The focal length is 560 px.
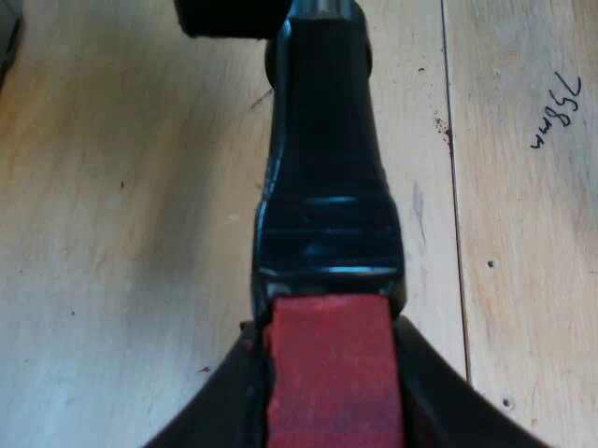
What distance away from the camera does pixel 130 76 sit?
0.316 meters

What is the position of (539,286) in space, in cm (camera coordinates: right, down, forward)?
(11.9, 2.4, 29.1)

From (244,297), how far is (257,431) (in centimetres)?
17.8

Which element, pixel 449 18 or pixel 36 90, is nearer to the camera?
pixel 36 90

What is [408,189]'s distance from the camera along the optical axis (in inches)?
12.07

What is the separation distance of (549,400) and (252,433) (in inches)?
8.65

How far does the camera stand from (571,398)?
26.8 cm

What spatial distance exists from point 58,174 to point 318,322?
23.4 cm

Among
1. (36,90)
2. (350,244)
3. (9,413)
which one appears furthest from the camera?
(36,90)

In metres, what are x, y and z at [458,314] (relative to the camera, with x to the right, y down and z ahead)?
(0.075, 0.037, 0.279)

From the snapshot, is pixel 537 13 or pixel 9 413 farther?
pixel 537 13

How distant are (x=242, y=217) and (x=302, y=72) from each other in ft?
0.539

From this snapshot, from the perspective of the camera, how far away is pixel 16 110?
0.297 meters

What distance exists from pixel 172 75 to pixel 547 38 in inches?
9.41

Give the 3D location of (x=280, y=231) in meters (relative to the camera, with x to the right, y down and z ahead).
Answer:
(-0.005, -0.001, 0.099)

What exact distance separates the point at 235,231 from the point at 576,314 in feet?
0.577

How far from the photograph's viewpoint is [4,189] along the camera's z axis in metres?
0.277

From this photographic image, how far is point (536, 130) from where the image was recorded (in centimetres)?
33.5

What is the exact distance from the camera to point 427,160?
1.039 feet

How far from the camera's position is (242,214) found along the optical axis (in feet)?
0.943

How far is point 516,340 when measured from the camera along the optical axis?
27.7cm

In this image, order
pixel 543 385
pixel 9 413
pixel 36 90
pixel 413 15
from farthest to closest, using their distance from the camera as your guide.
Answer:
pixel 413 15, pixel 36 90, pixel 543 385, pixel 9 413

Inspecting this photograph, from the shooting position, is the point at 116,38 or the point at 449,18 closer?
the point at 116,38
